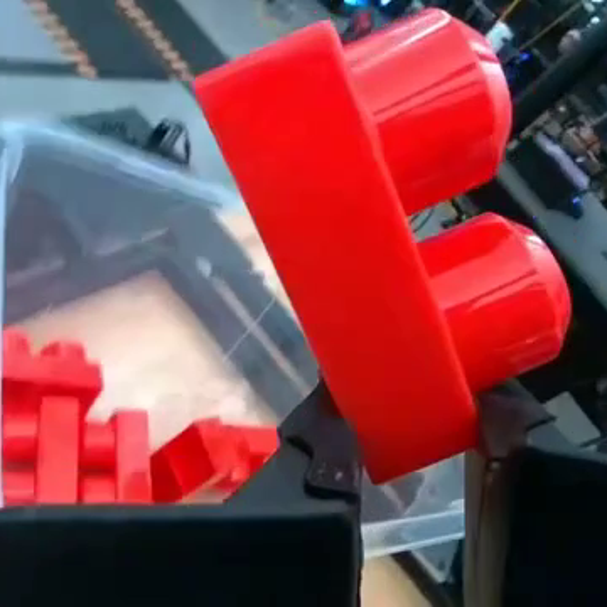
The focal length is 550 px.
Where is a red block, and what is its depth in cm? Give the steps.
Location: (193, 461)
Edges: (172, 439), (206, 488)
Size in pixels = √((206 - 172)² + (488 - 439)²) = 60 px
True size ≈ 3.4 cm
Depth = focal length · true size / size in pixels = 550 · 3.4 / 60 = 31.2 cm
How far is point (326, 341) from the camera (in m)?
0.079
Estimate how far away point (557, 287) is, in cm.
8.8
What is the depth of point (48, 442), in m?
0.282
